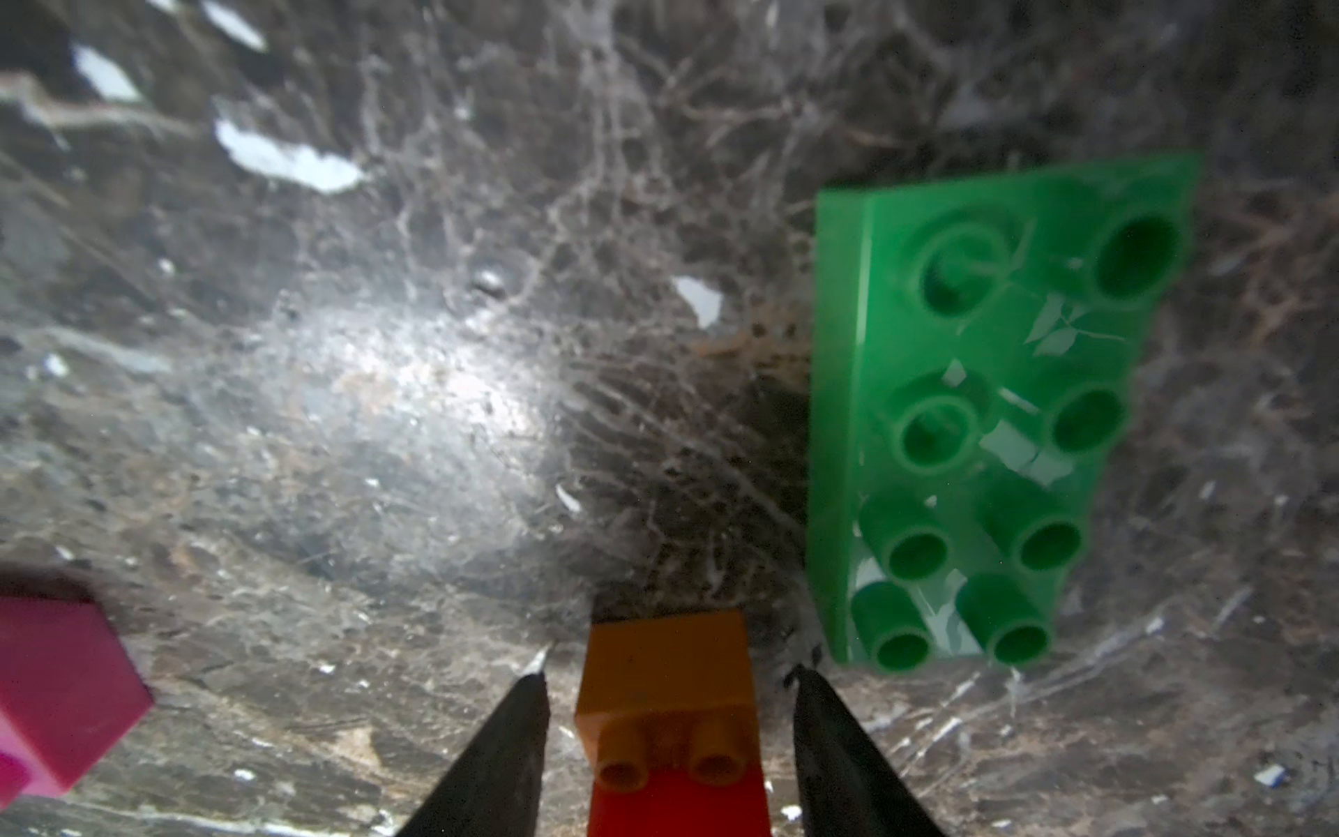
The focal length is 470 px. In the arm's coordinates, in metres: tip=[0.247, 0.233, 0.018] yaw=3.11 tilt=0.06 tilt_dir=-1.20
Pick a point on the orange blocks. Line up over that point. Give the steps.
Orange blocks: at (666, 674)
Going straight down, the gripper lands at: (666, 698)
Gap right in the picture ≈ 0.000 m
Gap up in the picture ≈ 0.013 m
Picture right, in the arm's axes = (cos(yaw), sin(yaw)) = (cos(3.11), sin(3.11)) = (-1.000, 0.032)
Picture up, in the arm's axes = (-sin(yaw), cos(yaw)) = (-0.032, -1.000)
Move = gap right × picture right + gap up × picture up = 0.000 × (-1.000, 0.032) + 0.013 × (-0.032, -1.000) = (0.000, -0.013) m
Goal = tip + move = (0.247, 0.233) + (0.000, -0.013) = (0.247, 0.220) m
Length of the move = √(0.000² + (-0.013)²) = 0.013 m
Lined up already (within 0.02 m)? 0.013 < 0.02, so yes
